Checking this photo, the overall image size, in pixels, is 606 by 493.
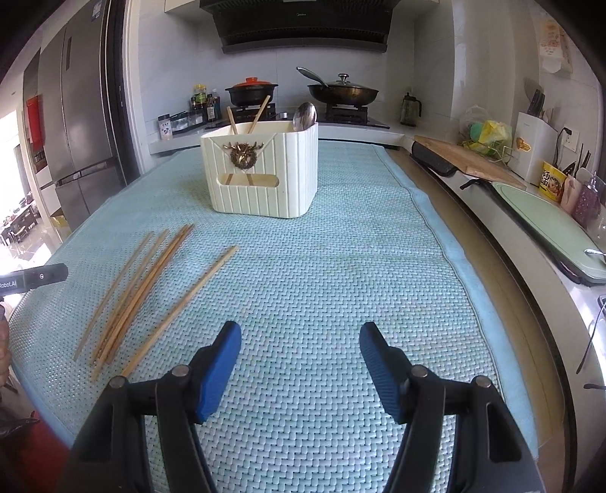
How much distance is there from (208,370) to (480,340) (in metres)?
0.24

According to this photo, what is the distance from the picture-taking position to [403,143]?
678 mm

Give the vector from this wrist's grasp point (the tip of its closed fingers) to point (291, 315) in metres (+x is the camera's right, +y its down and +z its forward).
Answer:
(-0.008, 0.011, 0.077)

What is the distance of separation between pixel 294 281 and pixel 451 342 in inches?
6.66

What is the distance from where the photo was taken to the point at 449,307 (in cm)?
20.3

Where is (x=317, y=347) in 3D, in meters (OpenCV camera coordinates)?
(0.015, 0.070, 0.180)

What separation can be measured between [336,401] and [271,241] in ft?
0.67

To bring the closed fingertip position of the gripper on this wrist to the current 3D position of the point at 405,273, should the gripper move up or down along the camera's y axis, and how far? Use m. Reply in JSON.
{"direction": "up", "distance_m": 0.024}

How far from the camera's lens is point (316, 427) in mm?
129

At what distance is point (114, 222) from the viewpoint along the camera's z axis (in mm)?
361

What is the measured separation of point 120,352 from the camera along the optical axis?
160mm

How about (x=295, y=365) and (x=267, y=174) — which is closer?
(x=295, y=365)

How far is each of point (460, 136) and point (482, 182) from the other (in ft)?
2.02

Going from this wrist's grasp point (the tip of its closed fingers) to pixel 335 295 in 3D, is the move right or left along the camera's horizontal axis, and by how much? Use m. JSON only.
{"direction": "right", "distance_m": 0.034}

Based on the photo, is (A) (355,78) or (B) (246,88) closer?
(B) (246,88)

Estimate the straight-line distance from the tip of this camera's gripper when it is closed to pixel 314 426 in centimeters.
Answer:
7.6

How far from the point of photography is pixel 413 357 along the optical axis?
16.7 cm

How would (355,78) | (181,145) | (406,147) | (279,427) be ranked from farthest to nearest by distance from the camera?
(355,78) > (181,145) > (406,147) > (279,427)

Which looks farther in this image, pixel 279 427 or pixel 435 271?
pixel 435 271

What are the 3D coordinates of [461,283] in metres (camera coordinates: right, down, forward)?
(0.193, 0.025, 0.227)

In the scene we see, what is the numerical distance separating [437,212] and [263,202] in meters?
0.30

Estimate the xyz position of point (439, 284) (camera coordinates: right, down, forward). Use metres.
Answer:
(0.157, 0.025, 0.227)

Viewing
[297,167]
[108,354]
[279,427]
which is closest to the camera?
[279,427]

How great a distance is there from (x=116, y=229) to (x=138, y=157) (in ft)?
2.08

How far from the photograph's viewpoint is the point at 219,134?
12.77 inches

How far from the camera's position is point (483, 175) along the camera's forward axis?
0.34 metres

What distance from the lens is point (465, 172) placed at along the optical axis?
35.2cm
